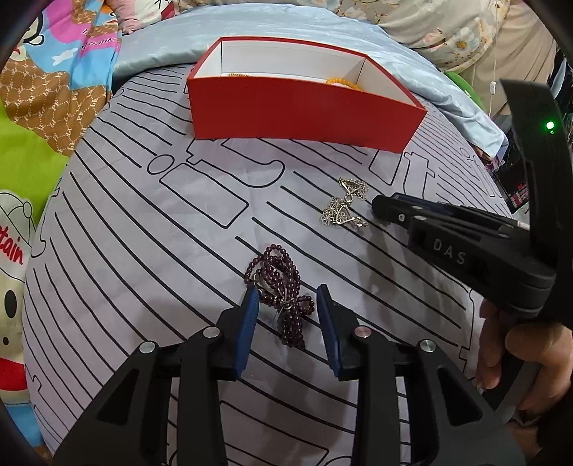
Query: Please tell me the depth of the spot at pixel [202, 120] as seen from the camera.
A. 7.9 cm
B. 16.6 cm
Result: B
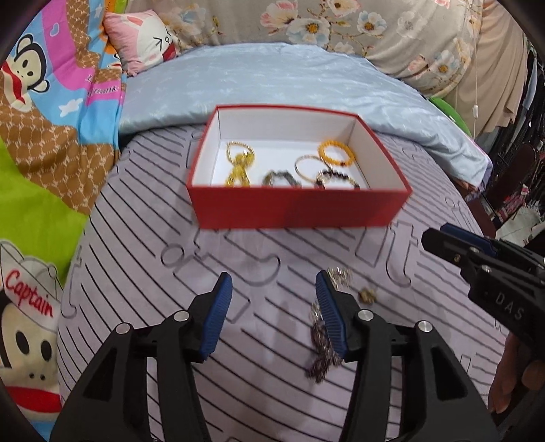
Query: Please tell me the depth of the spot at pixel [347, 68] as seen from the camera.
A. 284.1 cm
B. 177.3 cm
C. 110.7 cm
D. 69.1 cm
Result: D
